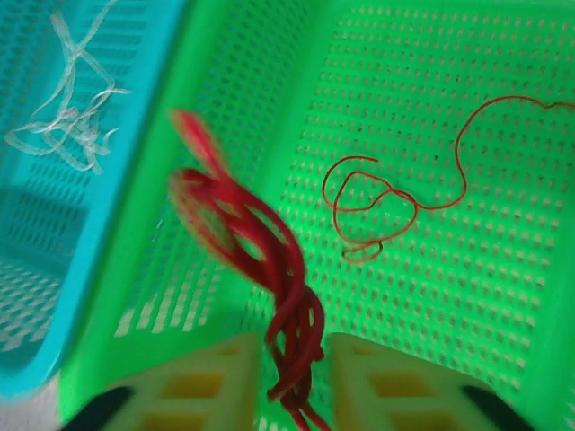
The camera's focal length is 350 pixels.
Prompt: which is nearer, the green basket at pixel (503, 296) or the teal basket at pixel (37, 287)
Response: Looking at the green basket at pixel (503, 296) and the teal basket at pixel (37, 287), what sits nearer the lens is the green basket.

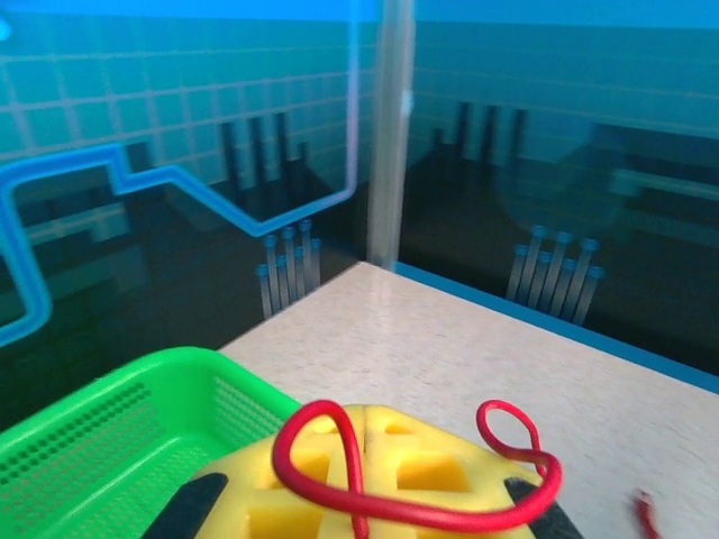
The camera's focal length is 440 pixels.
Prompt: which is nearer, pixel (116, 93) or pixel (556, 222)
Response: Looking at pixel (116, 93) and pixel (556, 222), what sits nearer the lens is pixel (116, 93).

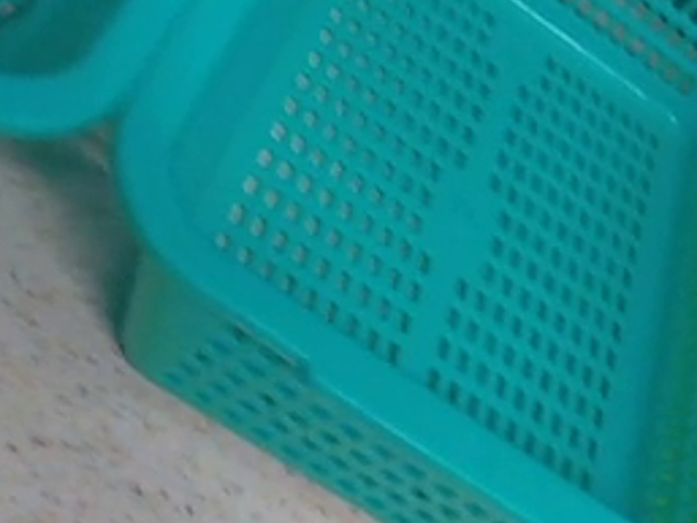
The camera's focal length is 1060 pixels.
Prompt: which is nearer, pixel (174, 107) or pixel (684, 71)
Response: Looking at pixel (174, 107) and pixel (684, 71), what sits nearer the lens is pixel (174, 107).

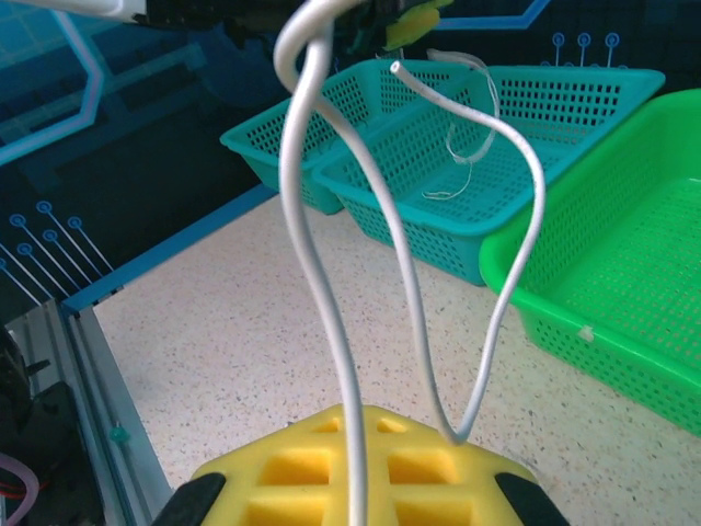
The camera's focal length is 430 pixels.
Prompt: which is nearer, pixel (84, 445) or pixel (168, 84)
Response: Looking at pixel (84, 445) and pixel (168, 84), what sits nearer the lens is pixel (84, 445).

